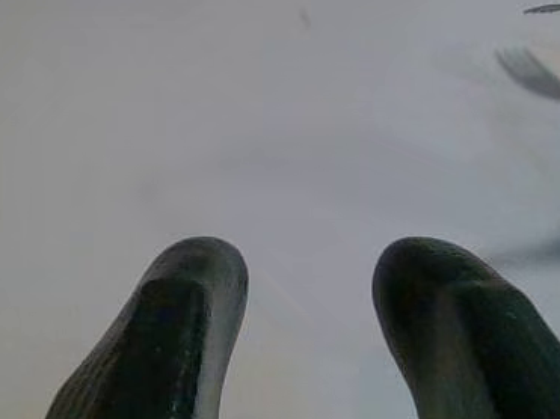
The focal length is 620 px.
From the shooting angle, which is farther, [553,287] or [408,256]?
[553,287]

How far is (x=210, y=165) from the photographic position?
0.231 m

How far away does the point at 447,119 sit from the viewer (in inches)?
10.54

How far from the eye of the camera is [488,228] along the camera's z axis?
0.212m

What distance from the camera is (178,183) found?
8.73 inches

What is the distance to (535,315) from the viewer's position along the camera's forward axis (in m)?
0.073

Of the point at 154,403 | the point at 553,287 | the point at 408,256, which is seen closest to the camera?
the point at 154,403

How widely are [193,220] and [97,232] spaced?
32 mm

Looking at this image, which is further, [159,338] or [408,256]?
[408,256]

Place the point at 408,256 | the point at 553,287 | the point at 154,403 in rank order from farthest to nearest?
the point at 553,287
the point at 408,256
the point at 154,403

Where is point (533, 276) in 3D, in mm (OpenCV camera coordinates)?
(80, 21, 195)

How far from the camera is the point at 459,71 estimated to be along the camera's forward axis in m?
0.304

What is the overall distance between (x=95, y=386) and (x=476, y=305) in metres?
0.044

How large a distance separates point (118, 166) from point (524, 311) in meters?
0.181

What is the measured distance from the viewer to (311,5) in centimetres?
36.7

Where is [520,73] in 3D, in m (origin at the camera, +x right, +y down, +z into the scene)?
(0.118, -0.068, 0.305)

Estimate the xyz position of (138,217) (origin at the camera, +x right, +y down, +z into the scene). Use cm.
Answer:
(-4.8, 0.3, 20.5)

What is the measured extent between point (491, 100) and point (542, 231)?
91 mm

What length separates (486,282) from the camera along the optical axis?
79 millimetres

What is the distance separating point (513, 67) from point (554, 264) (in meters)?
0.144

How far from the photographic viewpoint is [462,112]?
0.899 ft

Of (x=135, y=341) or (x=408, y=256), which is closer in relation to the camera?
(x=135, y=341)
